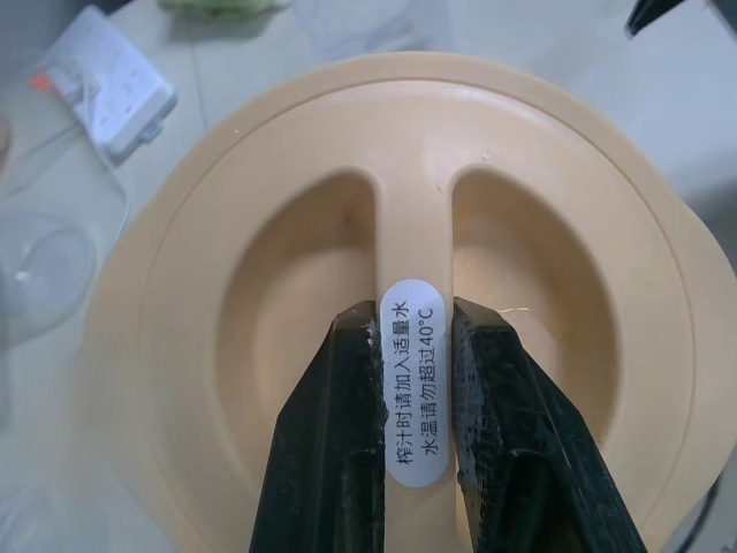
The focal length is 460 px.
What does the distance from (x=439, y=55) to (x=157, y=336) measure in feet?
0.311

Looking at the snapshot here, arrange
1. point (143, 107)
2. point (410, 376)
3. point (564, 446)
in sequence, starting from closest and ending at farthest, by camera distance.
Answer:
point (564, 446) < point (410, 376) < point (143, 107)

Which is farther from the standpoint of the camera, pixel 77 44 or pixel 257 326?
pixel 77 44

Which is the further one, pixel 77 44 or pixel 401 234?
pixel 77 44

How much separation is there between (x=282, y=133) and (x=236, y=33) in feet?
1.324

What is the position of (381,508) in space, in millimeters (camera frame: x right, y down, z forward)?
(2, 32, 61)

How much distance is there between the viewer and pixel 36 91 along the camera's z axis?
0.511 meters

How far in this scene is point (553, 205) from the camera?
0.104 metres

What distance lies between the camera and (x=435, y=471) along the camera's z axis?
8.9cm

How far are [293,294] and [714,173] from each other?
285mm

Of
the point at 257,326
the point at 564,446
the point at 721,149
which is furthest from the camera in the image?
the point at 721,149

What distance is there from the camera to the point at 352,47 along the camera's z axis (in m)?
0.387

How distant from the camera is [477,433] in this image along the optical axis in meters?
0.072

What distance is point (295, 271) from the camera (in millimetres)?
118

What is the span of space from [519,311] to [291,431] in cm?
7.4

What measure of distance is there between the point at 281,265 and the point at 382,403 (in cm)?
5.6

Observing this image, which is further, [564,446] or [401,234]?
[401,234]

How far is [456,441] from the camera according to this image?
0.086 meters

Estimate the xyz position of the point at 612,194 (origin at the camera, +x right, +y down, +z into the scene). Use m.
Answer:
(0.057, -0.019, 0.104)

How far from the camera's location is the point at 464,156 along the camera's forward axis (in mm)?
104

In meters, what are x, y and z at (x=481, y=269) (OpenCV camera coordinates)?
(0.030, -0.002, 0.119)

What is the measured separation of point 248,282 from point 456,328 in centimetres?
5.1

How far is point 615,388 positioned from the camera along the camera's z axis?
0.099 m
